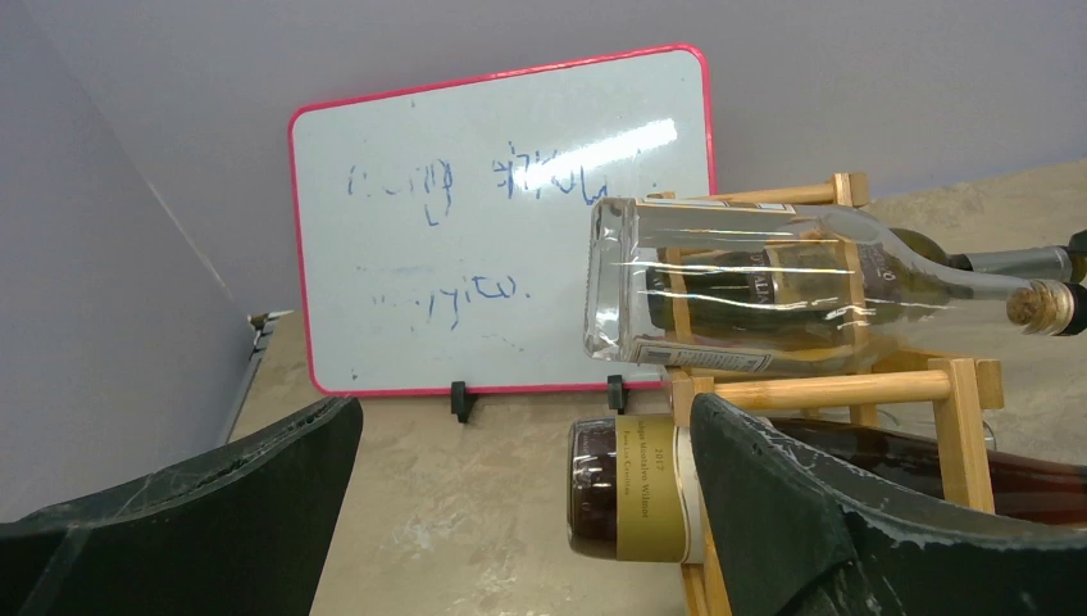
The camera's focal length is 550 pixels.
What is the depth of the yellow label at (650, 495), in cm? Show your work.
True size ≈ 7.0 cm
Edge pixels: (650, 416), (651, 561)
Apparent size = √((651 - 650)² + (561 - 416)²) = 145 px
Depth = focal length · true size / apparent size = 550 · 7.0 / 145 = 26.6 cm
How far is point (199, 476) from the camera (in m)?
0.087
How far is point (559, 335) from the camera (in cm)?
51.3
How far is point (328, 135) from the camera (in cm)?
55.0
